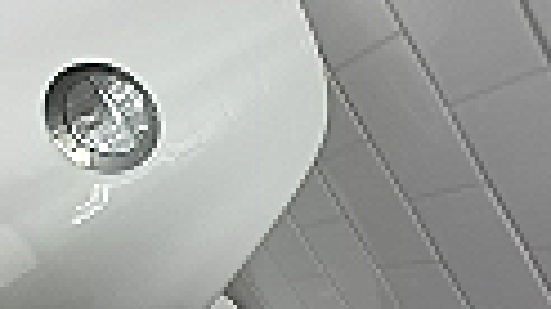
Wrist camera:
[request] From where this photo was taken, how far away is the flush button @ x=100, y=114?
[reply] 19 centimeters
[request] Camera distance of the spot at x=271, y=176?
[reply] 26 centimeters
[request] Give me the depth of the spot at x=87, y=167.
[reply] 18 centimeters
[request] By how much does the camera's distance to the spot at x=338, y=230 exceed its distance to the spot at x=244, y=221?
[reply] 26 centimeters
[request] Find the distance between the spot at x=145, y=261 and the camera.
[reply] 18 centimeters
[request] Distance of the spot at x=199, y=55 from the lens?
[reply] 25 centimeters
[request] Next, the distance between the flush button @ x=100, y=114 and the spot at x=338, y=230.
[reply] 36 centimeters
